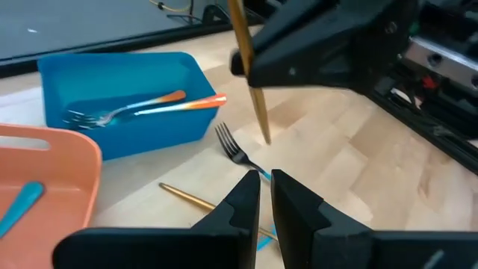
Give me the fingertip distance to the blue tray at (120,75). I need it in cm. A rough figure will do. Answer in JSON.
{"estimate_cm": 31}
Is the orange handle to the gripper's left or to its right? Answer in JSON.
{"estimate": "left"}
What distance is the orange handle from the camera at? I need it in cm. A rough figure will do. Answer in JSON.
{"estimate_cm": 39}
